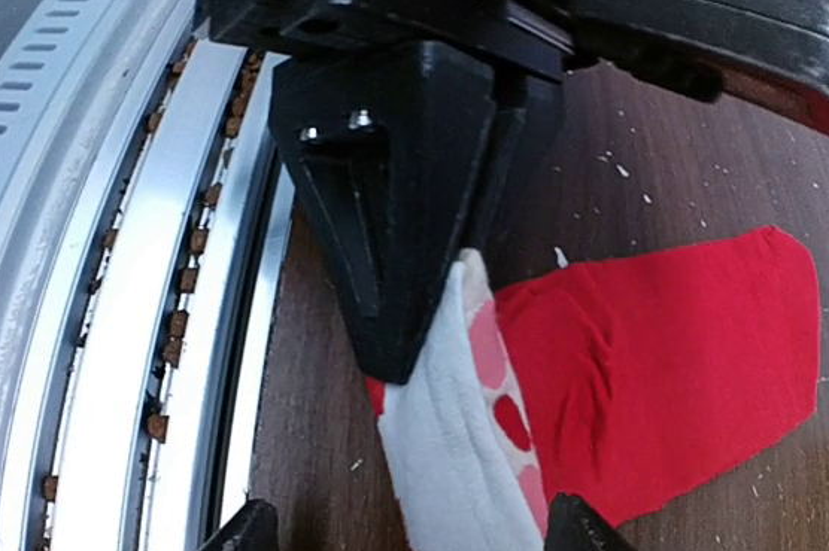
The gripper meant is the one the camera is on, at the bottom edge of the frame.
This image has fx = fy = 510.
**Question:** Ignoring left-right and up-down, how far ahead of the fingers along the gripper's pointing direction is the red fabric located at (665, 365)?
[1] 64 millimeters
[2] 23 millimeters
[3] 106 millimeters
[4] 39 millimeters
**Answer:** 1

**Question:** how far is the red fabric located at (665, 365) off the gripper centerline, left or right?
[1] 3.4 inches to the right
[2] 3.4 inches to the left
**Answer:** 1

